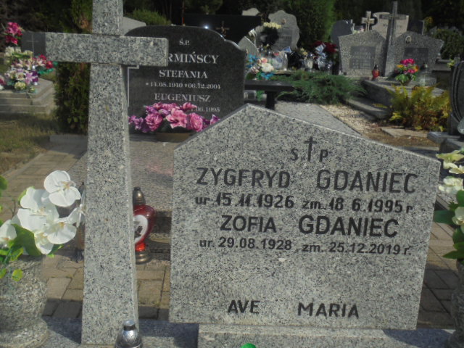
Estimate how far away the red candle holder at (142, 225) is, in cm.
253.2
